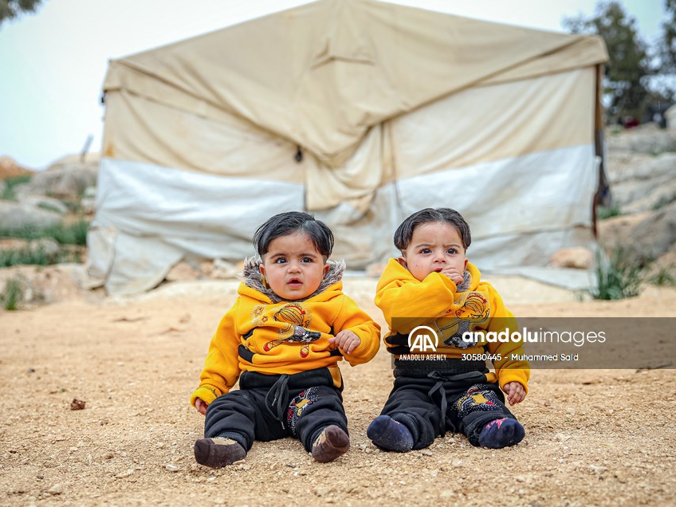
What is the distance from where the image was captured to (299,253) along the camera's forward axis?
1846 millimetres

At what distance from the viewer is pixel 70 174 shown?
15836 mm

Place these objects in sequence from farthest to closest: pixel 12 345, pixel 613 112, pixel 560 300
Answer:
pixel 613 112 > pixel 560 300 > pixel 12 345

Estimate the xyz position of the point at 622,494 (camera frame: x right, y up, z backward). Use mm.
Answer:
(606, -513, -1255)

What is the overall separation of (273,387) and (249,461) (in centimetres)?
25

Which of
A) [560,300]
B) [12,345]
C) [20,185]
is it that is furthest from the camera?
[20,185]

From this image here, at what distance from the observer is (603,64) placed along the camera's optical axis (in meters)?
6.16

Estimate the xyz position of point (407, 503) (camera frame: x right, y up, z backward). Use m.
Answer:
(0.15, -0.55, -1.28)

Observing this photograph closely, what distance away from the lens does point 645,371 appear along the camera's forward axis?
2481 millimetres

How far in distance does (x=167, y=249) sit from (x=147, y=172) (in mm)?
867

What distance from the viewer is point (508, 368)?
1.82m

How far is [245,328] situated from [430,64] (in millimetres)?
5104

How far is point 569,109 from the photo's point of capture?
618 cm

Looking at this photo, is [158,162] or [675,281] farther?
[158,162]

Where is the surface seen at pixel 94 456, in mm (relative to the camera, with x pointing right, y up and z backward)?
(-710, -592, -1702)

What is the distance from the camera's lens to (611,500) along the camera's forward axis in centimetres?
124

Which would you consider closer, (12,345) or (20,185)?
(12,345)

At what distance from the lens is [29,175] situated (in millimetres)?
21121

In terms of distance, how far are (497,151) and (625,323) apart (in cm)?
316

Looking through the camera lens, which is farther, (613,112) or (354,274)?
(613,112)

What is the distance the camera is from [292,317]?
1.84m

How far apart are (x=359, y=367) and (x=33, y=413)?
4.64 ft

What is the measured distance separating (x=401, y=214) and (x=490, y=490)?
517cm
